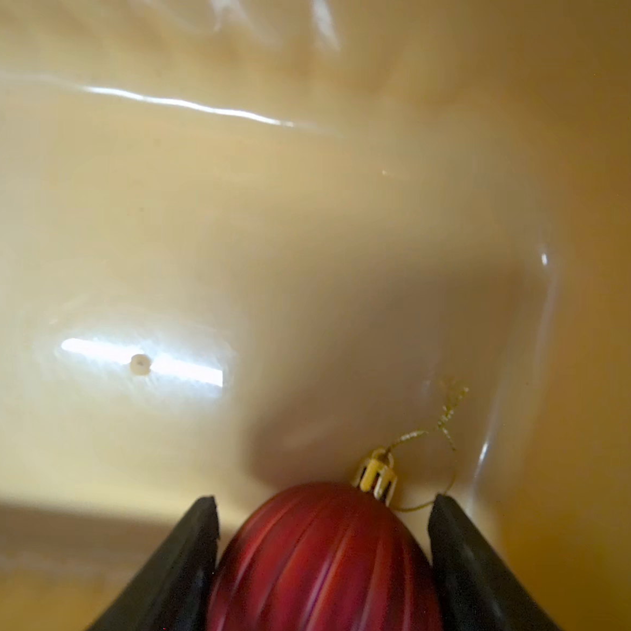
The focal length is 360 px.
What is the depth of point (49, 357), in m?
0.103
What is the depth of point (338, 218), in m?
0.095
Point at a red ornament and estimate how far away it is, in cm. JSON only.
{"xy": [325, 572], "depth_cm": 6.9}
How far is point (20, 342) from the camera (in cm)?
10.1
